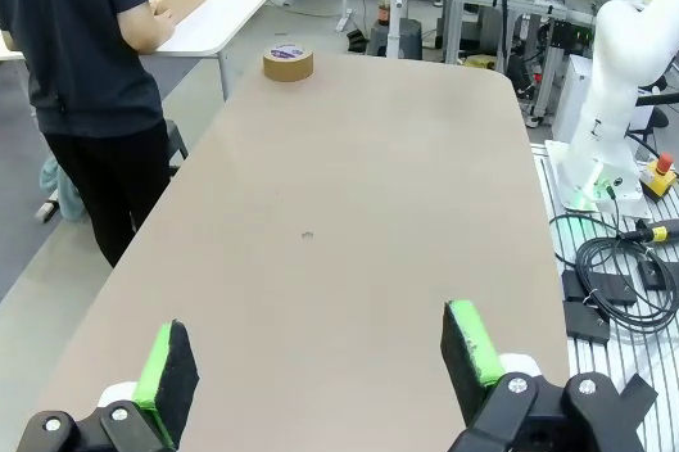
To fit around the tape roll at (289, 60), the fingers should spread 11 centimeters.
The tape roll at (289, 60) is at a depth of 94 centimeters.
